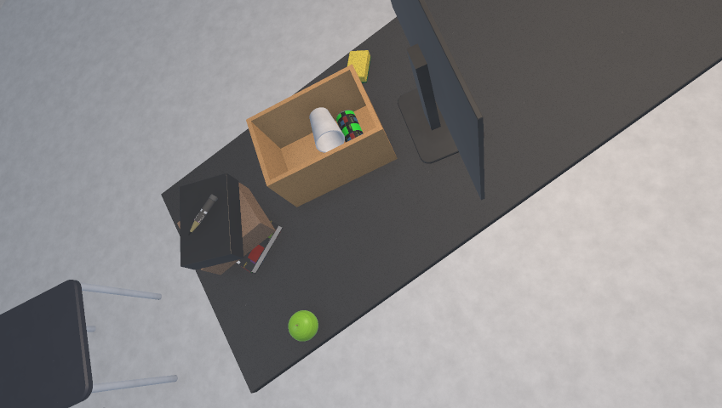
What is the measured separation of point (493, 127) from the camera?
1059 millimetres

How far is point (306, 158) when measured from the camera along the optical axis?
117.9 cm

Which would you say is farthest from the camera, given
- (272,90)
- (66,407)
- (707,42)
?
(272,90)

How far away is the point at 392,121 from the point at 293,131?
27.1cm

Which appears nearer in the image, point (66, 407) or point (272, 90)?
point (66, 407)

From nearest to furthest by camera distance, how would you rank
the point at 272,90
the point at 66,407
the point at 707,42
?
the point at 707,42 < the point at 66,407 < the point at 272,90

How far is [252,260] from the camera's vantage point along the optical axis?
1.105m

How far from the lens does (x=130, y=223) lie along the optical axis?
216.3 cm

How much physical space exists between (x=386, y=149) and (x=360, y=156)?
0.067 metres

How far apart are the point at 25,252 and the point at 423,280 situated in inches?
85.21

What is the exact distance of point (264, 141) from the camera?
3.582 ft

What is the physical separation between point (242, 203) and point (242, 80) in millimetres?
1386

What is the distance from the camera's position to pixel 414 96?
3.726 feet

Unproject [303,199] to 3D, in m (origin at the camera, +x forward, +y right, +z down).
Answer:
(1.118, -0.152, -0.012)

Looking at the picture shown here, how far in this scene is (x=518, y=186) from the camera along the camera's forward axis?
0.998m

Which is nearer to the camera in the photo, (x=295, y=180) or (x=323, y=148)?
(x=295, y=180)

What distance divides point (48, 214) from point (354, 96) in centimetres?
212.4

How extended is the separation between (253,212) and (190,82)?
5.311ft

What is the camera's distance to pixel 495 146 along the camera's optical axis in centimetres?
104.3

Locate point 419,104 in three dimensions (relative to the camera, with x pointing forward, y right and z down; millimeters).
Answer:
(1124, 155, -263)

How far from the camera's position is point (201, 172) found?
126.9cm

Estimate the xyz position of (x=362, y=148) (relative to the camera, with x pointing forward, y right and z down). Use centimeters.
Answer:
(99.3, 0.3, -13.1)

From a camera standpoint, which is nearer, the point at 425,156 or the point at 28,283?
the point at 425,156
